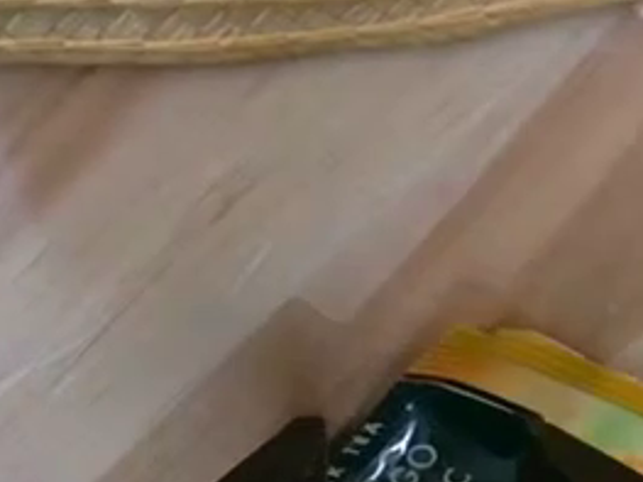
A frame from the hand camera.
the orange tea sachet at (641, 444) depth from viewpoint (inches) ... 4.5
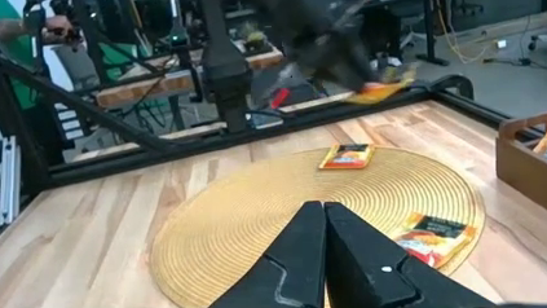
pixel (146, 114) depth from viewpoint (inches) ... 69.6
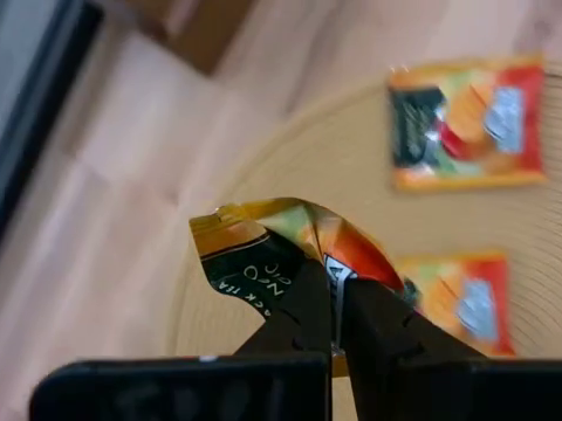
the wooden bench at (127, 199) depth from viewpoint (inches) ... 10.2
